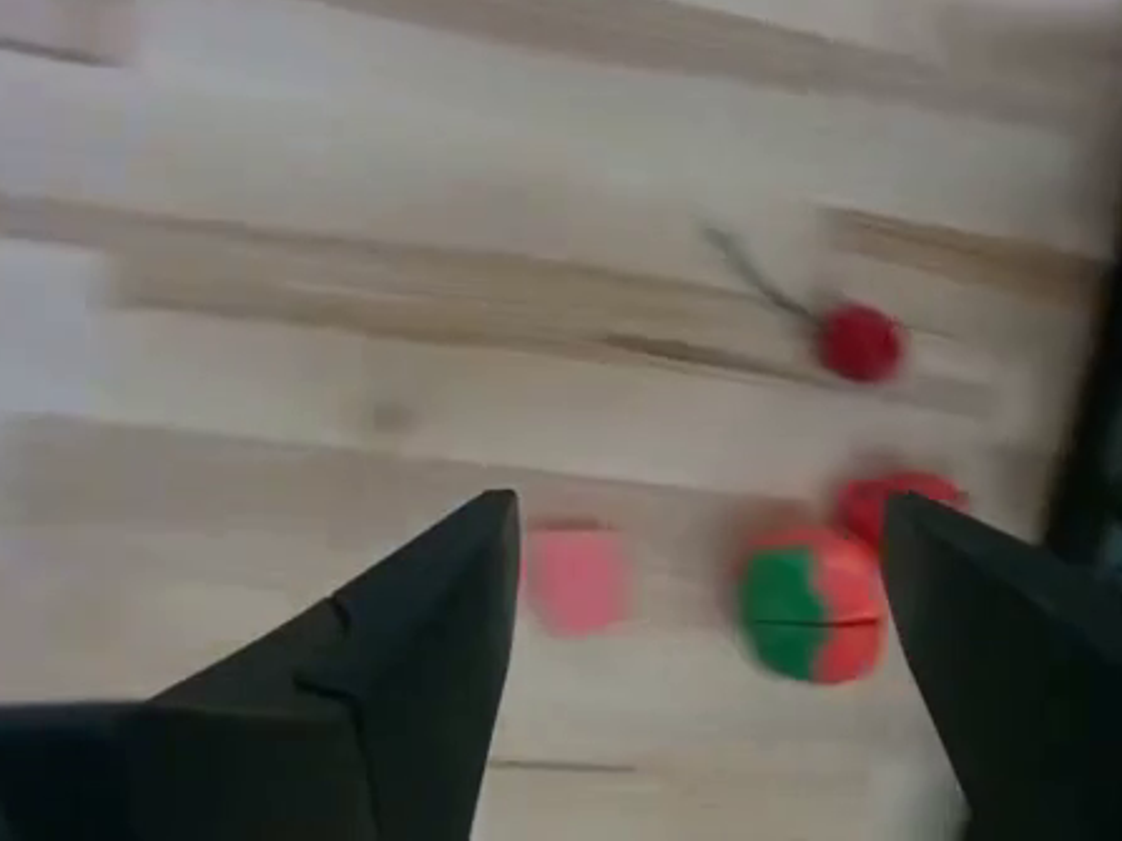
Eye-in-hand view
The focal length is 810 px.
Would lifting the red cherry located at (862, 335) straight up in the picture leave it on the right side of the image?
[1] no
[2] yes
2
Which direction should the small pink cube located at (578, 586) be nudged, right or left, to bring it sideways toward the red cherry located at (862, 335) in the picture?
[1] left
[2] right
2
